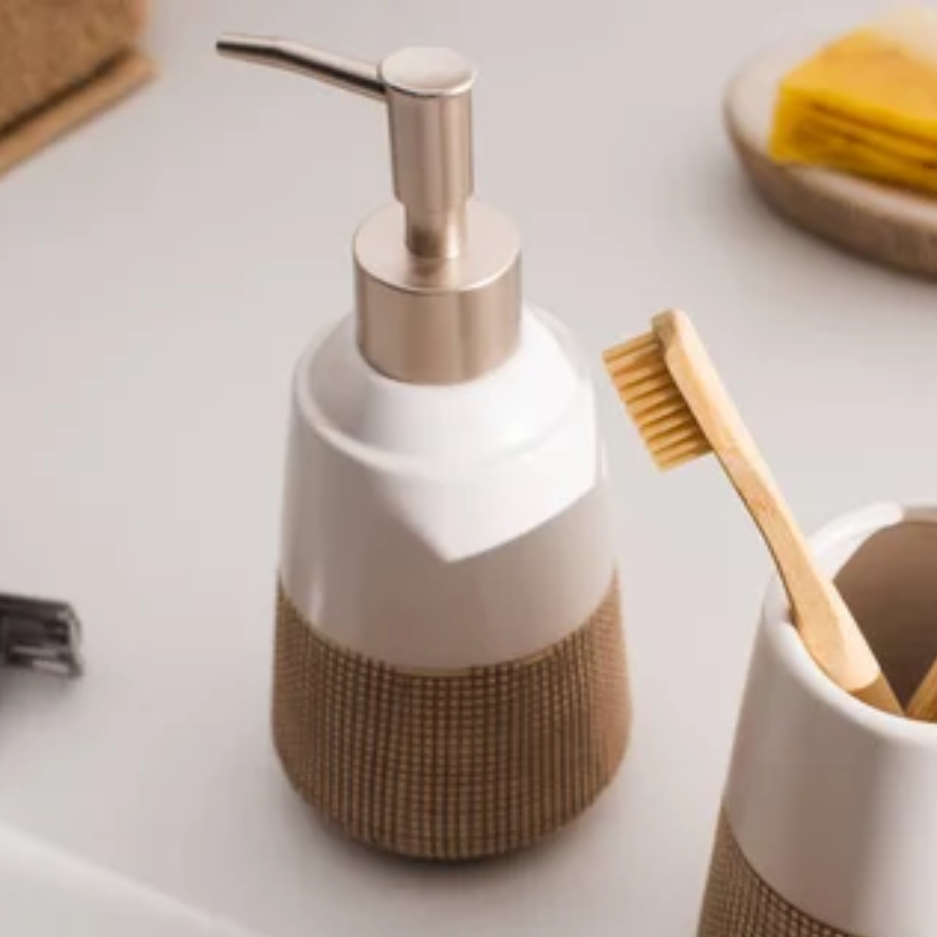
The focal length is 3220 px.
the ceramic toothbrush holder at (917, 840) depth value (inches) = 24.1
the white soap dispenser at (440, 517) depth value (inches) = 25.5
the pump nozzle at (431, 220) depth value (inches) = 25.0
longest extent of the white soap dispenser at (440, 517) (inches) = 6.5
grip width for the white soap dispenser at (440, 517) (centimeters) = 6.6
